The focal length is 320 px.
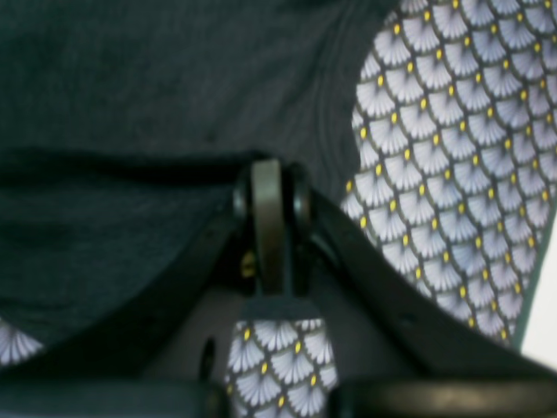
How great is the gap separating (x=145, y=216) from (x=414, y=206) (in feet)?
0.617

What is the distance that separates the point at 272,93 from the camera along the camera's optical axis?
0.677 ft

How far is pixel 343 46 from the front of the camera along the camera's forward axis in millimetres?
217

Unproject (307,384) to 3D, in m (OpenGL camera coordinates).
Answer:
(0.021, -0.127, -0.229)

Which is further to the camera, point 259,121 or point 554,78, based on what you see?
point 554,78

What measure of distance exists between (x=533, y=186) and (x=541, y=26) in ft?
0.428

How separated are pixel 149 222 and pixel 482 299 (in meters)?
0.258

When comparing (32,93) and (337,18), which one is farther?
(337,18)

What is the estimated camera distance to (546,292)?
271 mm

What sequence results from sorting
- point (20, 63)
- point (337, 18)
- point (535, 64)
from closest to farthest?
point (20, 63) < point (337, 18) < point (535, 64)

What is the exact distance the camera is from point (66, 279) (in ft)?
0.622

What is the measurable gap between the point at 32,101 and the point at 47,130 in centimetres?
1.8

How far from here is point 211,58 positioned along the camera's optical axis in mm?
198

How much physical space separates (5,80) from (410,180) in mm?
261

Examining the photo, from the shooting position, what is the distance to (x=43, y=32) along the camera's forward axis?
0.178 m

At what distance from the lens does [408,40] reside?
229 millimetres

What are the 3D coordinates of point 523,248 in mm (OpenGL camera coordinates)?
(204, -33, -260)

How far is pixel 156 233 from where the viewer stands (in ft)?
0.636

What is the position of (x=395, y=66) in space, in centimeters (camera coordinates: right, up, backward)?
(8.5, 10.3, -22.8)

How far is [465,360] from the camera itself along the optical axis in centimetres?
4.8

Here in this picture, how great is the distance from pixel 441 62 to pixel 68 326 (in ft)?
1.019

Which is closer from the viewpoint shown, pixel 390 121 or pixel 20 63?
pixel 20 63

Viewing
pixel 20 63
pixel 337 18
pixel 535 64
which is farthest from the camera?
pixel 535 64
